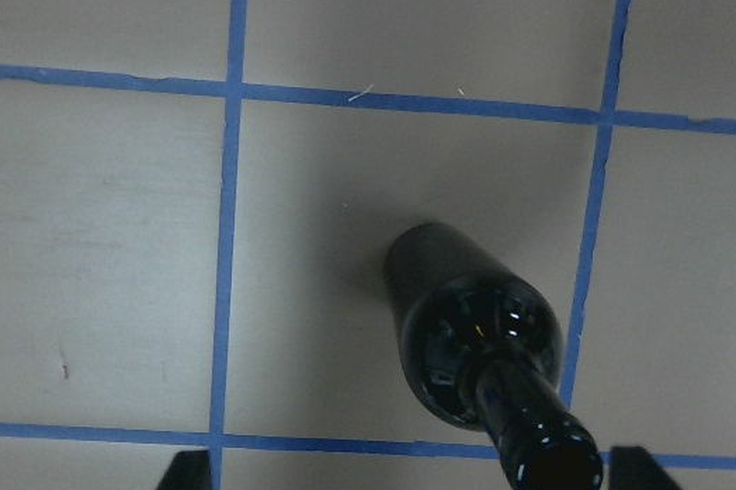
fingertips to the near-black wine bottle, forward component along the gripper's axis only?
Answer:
10.8 cm.
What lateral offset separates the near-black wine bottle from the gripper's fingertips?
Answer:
I'd say 3.8 cm right.
